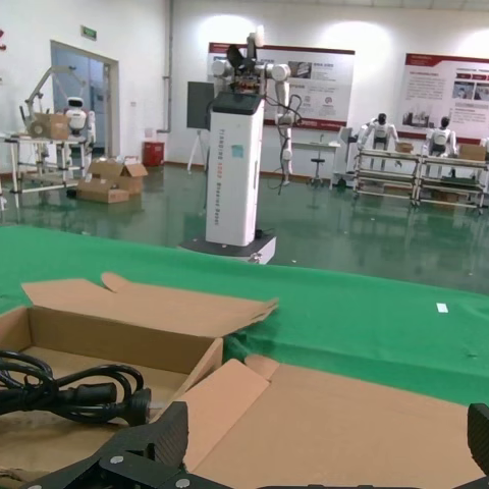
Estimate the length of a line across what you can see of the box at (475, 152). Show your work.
Physical span: about 37.7 cm
Opposite edges: (459, 150), (485, 154)
Apparent span = sqrt((485 - 459)^2 + (154 - 150)^2) = 26 px
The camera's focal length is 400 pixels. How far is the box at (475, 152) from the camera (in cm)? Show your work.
Depth = focal length * physical span / apparent span = 400 * 37.7 / 26 = 580.0 cm
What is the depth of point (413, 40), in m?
6.129
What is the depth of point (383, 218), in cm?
501.4
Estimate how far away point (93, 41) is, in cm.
557.2
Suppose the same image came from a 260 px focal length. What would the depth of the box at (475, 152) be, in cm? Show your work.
Depth = focal length * physical span / apparent span = 260 * 37.7 / 26 = 377.0 cm
